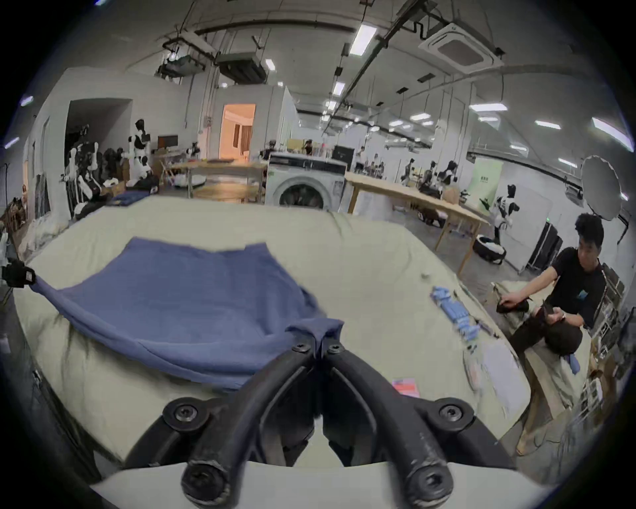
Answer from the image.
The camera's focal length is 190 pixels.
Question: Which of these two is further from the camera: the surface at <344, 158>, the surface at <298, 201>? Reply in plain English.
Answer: Depth comparison of the surface at <344, 158> and the surface at <298, 201>: the farther is the surface at <344, 158>.

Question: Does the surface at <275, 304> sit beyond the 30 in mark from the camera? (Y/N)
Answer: N

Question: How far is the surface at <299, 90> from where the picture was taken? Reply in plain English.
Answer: In camera coordinates, the surface at <299, 90> has a depth of 231.5 in.

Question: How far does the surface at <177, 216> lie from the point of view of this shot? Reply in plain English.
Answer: The camera sees the surface at <177, 216> at a depth of 27.3 in.

